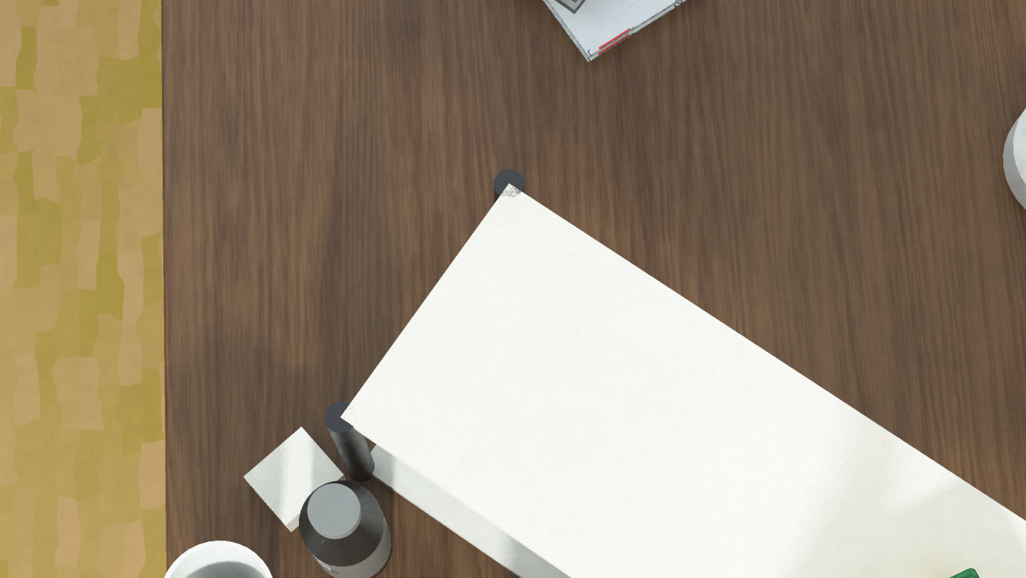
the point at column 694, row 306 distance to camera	109cm
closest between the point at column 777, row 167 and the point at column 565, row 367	the point at column 565, row 367
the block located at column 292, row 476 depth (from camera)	120cm
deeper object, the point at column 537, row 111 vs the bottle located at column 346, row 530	the point at column 537, row 111
